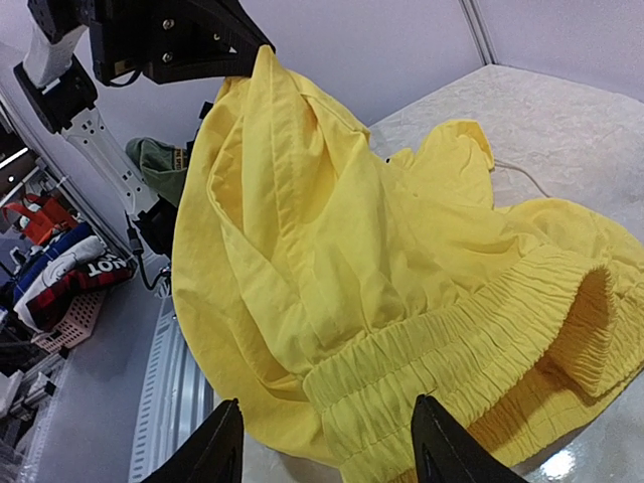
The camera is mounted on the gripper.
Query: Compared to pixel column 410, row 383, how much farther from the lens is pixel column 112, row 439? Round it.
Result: About 0.25 m.
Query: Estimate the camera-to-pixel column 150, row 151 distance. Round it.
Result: About 0.47 m.
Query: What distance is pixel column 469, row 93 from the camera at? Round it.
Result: About 0.59 m.
